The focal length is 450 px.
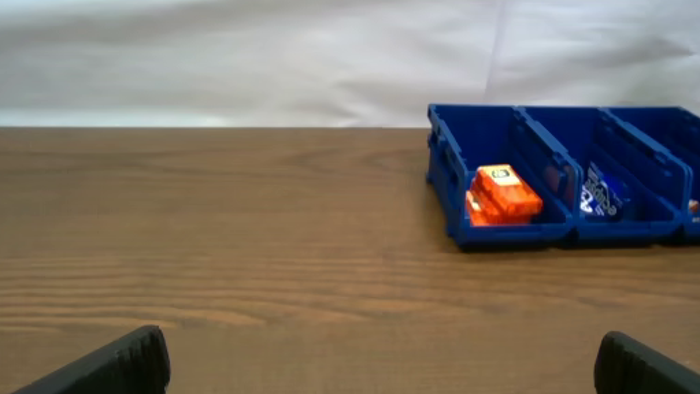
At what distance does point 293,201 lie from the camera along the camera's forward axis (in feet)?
1.495

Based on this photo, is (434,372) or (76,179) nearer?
(434,372)

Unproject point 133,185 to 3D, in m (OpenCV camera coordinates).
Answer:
(-0.227, -0.012, 0.477)

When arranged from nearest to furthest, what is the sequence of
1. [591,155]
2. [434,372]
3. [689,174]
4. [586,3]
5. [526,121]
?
[434,372]
[689,174]
[526,121]
[591,155]
[586,3]

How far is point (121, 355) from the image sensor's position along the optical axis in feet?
0.287

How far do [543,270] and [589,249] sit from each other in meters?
0.061

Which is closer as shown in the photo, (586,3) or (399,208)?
(399,208)

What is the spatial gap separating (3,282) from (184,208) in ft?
0.484

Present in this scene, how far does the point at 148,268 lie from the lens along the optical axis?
0.368 meters

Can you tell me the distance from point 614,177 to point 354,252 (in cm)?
28.1

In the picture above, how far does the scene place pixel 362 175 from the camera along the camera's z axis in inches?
19.79

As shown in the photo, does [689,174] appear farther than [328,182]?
No

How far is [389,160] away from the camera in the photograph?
1.750 feet

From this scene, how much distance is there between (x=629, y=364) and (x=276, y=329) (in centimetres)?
26.5

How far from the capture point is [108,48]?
547mm

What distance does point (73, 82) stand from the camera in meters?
0.567

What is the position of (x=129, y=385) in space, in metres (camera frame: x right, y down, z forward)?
(-0.043, 0.037, 0.090)

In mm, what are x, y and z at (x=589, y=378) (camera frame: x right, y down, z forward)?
(156, 118, 280)

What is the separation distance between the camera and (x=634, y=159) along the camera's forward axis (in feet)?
1.355

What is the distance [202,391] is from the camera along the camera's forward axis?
27.4cm

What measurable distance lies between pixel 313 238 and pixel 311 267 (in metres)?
0.039

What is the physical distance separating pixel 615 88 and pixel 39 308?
0.684 m

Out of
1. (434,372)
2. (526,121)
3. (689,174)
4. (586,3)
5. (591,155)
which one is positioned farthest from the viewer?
(586,3)
